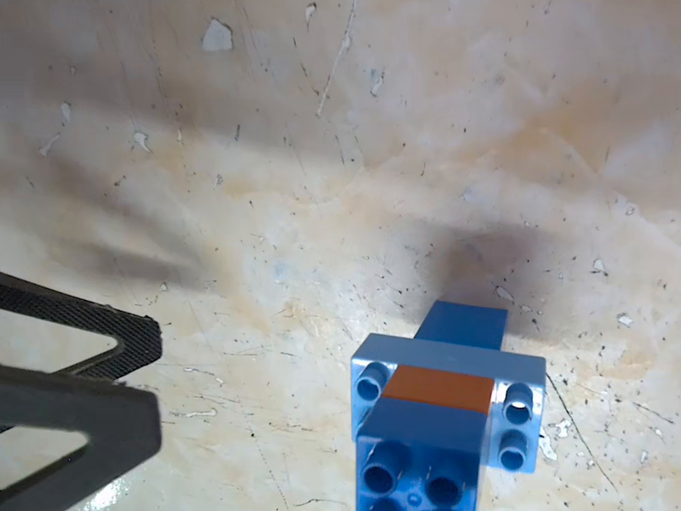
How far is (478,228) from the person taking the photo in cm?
19.6

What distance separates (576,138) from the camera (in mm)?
174

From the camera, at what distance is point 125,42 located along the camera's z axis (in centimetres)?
23.8

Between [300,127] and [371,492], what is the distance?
0.140 meters

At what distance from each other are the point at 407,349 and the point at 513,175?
77 mm

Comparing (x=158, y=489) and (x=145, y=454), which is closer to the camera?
(x=145, y=454)

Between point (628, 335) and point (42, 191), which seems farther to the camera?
point (42, 191)

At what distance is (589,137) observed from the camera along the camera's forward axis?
172mm

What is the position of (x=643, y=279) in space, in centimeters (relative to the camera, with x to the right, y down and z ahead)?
(11.7, 0.7, 17.4)

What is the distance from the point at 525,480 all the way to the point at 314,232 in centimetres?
14.2

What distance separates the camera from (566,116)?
0.571ft

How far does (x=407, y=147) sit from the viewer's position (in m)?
0.201

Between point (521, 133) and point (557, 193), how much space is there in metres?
0.025

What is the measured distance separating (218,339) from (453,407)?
15.4cm

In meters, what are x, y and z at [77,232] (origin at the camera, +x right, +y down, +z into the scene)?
(-0.117, -0.008, 0.273)

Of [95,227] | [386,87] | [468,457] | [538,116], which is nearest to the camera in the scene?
[468,457]

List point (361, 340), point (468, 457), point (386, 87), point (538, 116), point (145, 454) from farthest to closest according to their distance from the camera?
point (361, 340) → point (386, 87) → point (538, 116) → point (145, 454) → point (468, 457)

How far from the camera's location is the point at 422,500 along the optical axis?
4.79 inches

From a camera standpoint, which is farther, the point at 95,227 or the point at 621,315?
the point at 95,227

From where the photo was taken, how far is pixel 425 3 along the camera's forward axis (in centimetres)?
18.7

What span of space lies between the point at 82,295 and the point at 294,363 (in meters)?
0.112

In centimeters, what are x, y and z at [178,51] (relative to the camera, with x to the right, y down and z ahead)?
(-6.0, -7.4, 23.0)

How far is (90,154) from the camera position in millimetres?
259
